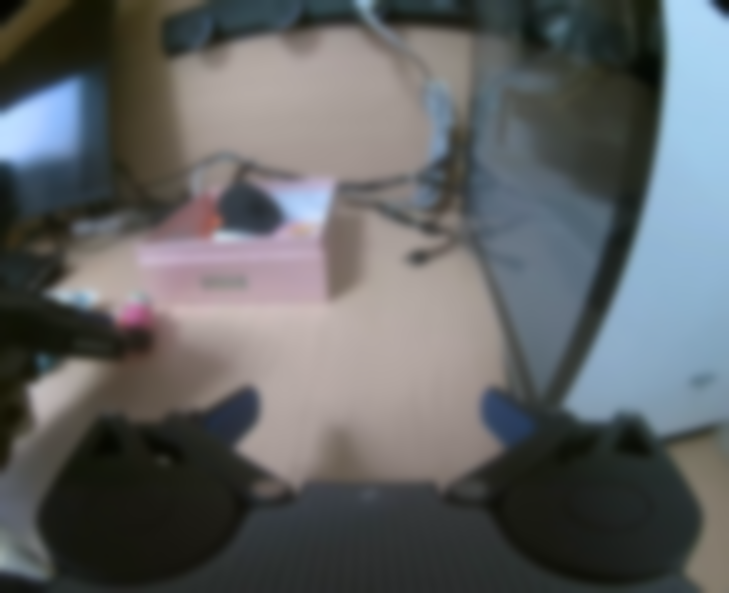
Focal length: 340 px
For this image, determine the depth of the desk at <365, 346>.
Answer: 27.1 centimetres
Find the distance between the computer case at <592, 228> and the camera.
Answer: 13.2 centimetres
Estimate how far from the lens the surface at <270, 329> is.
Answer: 29.0 centimetres
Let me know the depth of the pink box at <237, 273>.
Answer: 29.8 centimetres
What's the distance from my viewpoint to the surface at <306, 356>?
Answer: 26.2 centimetres
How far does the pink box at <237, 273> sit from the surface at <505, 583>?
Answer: 30.9 centimetres
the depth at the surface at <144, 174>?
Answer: 51.7 centimetres
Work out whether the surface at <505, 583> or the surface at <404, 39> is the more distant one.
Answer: the surface at <404, 39>
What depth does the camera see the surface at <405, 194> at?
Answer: 50.8 centimetres
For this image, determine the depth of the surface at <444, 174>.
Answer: 47.6 centimetres
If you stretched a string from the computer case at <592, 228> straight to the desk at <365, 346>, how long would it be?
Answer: 19.0 centimetres
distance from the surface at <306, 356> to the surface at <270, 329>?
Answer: 5.1 centimetres
